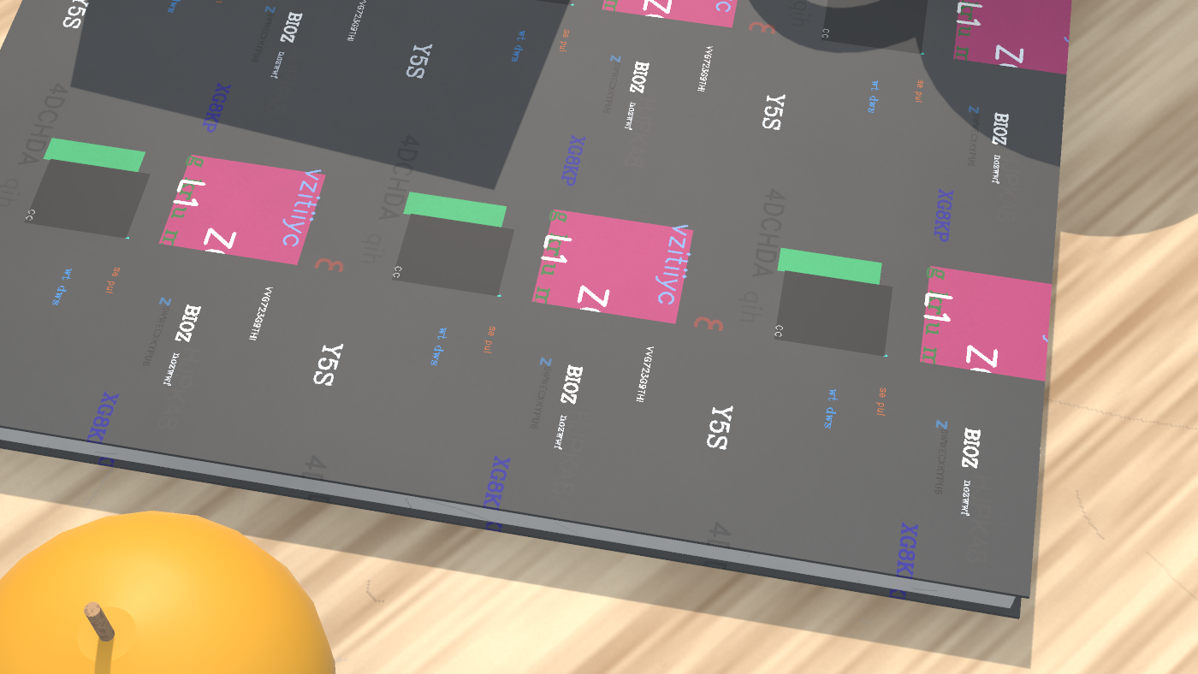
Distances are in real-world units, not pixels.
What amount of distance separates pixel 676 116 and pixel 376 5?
7.6 centimetres

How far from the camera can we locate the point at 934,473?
369 mm

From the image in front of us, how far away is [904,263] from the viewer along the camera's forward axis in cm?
39.5

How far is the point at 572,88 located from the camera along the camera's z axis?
1.375ft

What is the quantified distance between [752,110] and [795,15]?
0.030 m

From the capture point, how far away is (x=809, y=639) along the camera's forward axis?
36.3 centimetres

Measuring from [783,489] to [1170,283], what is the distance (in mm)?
104

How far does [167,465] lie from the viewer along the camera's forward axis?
1.248 ft

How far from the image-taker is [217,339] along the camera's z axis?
38.5 cm

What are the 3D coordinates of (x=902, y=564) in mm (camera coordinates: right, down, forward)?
(58, 44, 359)

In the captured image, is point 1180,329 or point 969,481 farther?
point 1180,329

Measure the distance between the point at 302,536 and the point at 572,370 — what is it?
2.50 inches

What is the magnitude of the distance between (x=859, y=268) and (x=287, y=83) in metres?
0.134

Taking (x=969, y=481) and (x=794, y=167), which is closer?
(x=969, y=481)

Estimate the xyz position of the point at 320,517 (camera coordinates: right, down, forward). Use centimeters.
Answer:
(-5.6, 3.6, 37.7)

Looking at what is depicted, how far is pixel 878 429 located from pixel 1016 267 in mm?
50

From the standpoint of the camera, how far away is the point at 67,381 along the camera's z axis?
380 millimetres

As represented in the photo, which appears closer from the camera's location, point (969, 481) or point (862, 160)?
point (969, 481)

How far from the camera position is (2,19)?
17.48 inches

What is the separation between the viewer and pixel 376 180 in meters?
0.406

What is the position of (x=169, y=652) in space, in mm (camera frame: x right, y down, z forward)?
(-69, 50, 299)

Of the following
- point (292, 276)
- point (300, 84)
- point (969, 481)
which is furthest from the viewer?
point (300, 84)

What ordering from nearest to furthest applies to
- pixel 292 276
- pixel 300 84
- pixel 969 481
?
pixel 969 481
pixel 292 276
pixel 300 84
